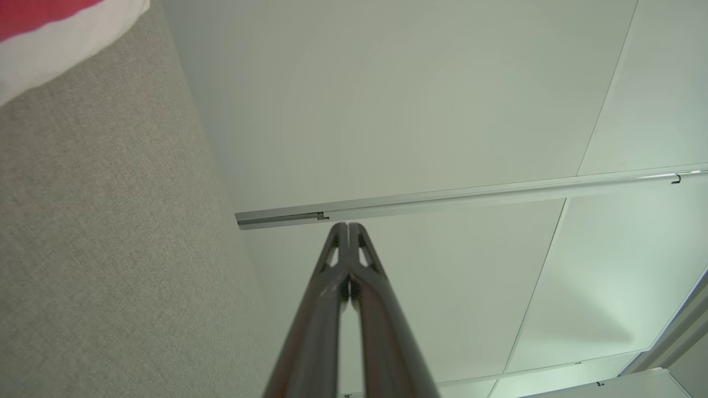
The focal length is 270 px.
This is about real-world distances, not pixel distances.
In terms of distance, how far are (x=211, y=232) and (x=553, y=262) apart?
1.147 m

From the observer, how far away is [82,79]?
16.9cm

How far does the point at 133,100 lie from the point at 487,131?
0.732 metres

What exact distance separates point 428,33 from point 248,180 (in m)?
0.541

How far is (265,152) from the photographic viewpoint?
66.6 cm

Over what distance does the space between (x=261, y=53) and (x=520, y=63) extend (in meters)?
0.590

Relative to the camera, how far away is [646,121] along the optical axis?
735 millimetres

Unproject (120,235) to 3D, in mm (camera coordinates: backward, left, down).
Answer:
(-188, 165, 18)

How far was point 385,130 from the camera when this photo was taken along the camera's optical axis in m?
0.674

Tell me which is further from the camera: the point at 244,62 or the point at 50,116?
the point at 244,62

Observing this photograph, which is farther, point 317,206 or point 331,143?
point 317,206

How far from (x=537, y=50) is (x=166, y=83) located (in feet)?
2.456

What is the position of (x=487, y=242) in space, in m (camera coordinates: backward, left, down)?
(-0.911, -0.453, 0.108)

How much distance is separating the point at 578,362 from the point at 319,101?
1881 mm

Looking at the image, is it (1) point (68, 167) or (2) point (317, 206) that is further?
(2) point (317, 206)

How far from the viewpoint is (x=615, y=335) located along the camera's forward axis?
133.1cm

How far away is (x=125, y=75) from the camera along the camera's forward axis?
0.697ft

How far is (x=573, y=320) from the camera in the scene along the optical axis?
1211mm

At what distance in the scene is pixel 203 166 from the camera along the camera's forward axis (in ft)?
1.115

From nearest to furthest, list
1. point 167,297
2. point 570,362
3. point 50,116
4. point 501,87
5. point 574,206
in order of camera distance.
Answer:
1. point 50,116
2. point 167,297
3. point 501,87
4. point 574,206
5. point 570,362

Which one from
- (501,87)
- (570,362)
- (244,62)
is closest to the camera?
(244,62)

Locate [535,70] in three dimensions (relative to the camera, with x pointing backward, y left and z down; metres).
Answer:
(-0.636, -0.440, -0.340)

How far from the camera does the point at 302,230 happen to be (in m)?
0.810
